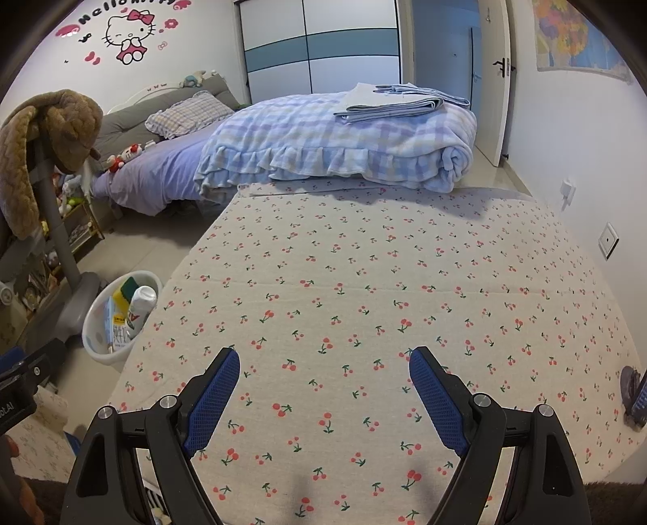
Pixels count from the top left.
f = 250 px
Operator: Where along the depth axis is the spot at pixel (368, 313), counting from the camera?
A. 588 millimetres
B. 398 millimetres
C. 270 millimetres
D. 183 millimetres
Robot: C
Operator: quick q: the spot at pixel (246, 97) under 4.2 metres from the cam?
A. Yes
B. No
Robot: A
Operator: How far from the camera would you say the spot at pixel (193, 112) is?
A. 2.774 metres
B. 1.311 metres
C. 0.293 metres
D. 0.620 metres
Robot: B
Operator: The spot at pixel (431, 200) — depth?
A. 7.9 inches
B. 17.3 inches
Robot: B
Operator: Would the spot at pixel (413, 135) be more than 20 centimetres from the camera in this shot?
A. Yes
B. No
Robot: A
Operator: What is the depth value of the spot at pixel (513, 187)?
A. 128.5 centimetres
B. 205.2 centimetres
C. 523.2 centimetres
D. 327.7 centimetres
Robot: A
